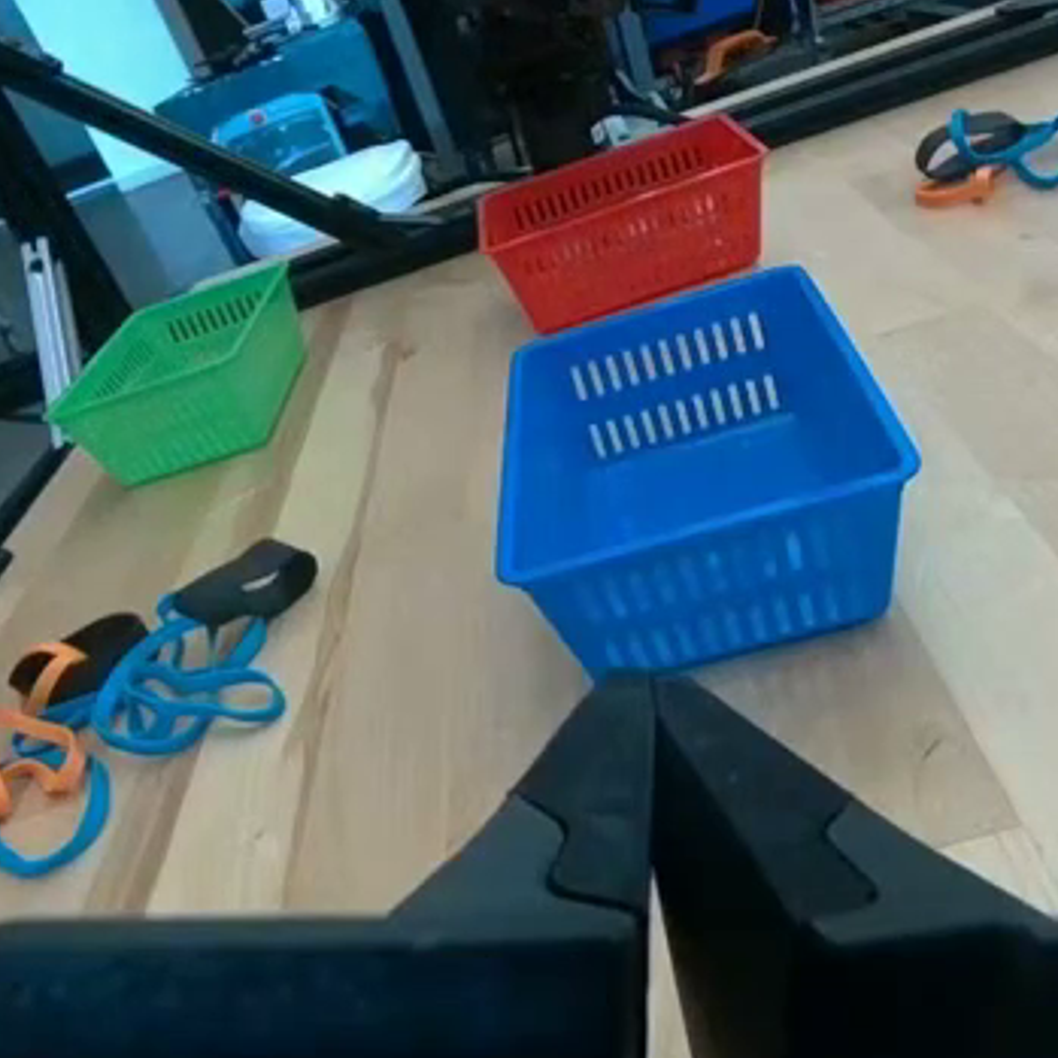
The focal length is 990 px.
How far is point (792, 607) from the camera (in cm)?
27.3
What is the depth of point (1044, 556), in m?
0.286
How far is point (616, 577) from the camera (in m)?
0.259
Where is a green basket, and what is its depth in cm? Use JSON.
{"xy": [177, 395], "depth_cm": 50.6}
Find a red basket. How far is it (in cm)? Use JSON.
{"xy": [622, 228], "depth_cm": 49.6}
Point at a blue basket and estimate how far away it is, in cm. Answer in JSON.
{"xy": [710, 453], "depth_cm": 38.2}
